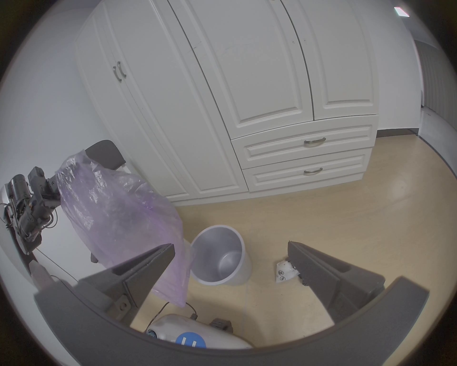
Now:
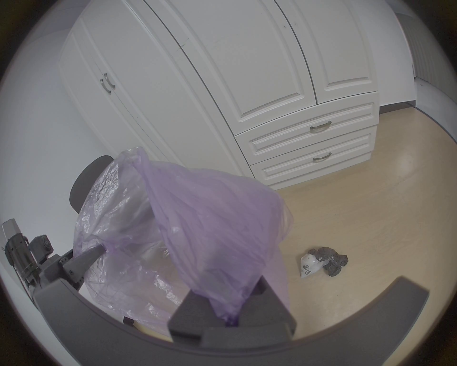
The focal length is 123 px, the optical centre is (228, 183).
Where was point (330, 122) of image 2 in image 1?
[324, 139]
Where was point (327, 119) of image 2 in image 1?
[322, 135]
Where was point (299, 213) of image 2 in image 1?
[283, 221]
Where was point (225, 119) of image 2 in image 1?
[224, 123]
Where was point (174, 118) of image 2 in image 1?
[177, 115]
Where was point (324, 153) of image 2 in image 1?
[315, 167]
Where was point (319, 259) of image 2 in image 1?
[294, 267]
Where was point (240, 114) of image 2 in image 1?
[239, 120]
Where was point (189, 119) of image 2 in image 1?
[191, 118]
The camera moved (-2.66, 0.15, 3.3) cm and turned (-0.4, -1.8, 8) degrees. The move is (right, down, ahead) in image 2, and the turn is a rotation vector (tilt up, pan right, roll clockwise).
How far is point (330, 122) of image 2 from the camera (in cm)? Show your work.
Match in image 1: (324, 139)
Lens distortion: too large to triangulate
Estimated depth ≈ 42.6 cm
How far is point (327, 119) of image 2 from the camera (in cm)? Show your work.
Match in image 1: (322, 135)
Lens distortion: too large to triangulate
Estimated depth ≈ 42.7 cm
